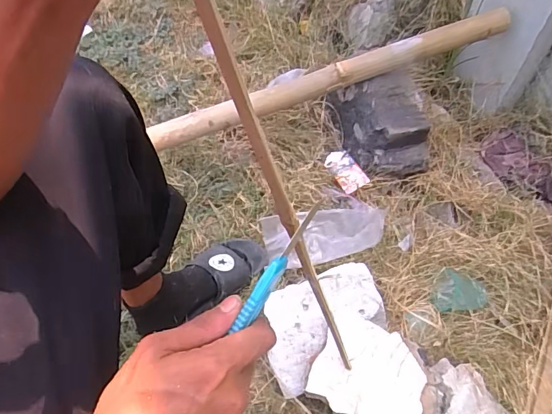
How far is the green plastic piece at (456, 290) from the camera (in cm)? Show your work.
Edge pixels: (430, 296), (488, 296)
True size ≈ 9.7 cm
Apparent size = 488 - 430 = 58 px
Focal length ≈ 420 px
Depth = focal length * true size / apparent size = 420 * 9.7 / 58 = 70.2 cm
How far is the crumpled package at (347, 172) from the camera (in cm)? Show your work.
Edge pixels: (331, 152), (359, 189)
True size ≈ 9.2 cm
Apparent size = sqrt((359 - 331)^2 + (189 - 152)^2) = 46 px
Depth = focal length * true size / apparent size = 420 * 9.2 / 46 = 84.0 cm
